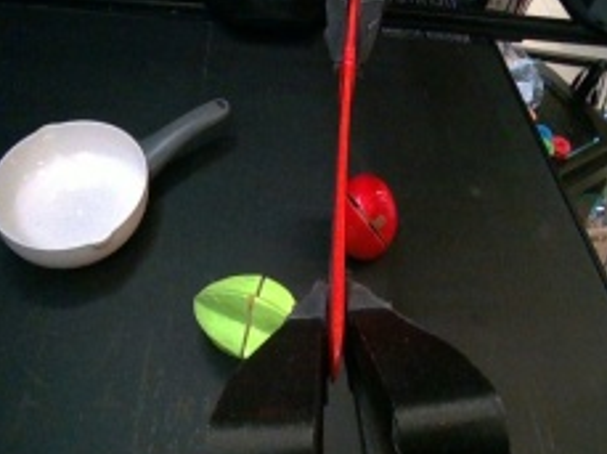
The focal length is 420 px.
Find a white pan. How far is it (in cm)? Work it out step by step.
Location: (64, 184)
Endpoints: (103, 124), (120, 244)
Apparent span = sqrt((120 - 103)**2 + (244 - 124)**2) = 121 px
Physical span ~ 9.9 cm
Depth = focal length * physical span / apparent span = 420 * 9.9 / 121 = 34.4 cm
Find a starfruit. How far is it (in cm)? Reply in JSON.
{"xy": [245, 306], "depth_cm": 28.0}
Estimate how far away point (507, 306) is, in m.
0.354
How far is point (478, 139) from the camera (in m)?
0.464
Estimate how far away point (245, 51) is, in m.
0.498
